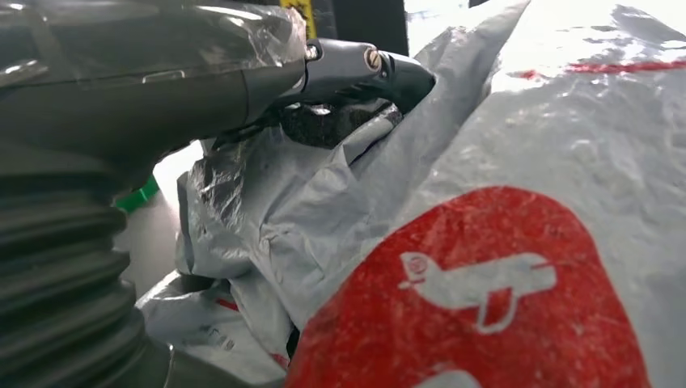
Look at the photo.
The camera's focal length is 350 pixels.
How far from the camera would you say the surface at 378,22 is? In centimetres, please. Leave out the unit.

27.5

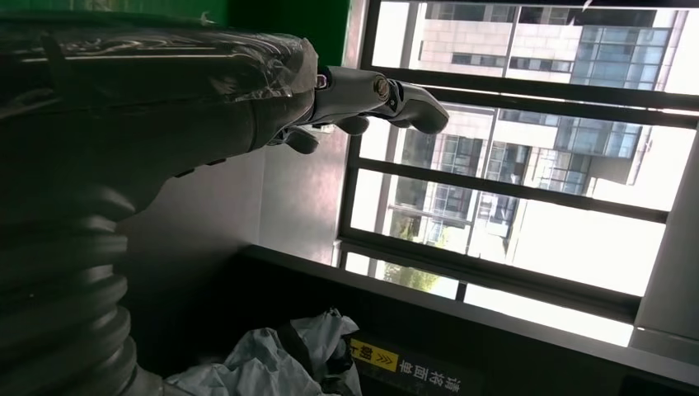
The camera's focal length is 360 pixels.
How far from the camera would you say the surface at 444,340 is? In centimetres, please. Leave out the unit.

36.9

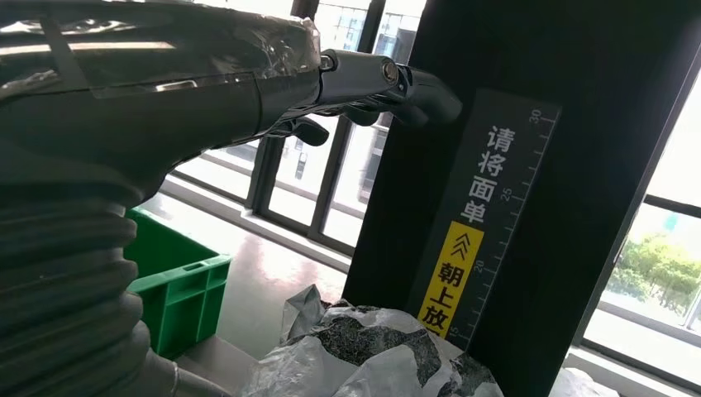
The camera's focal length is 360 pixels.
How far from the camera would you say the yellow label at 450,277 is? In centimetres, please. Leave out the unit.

25.0

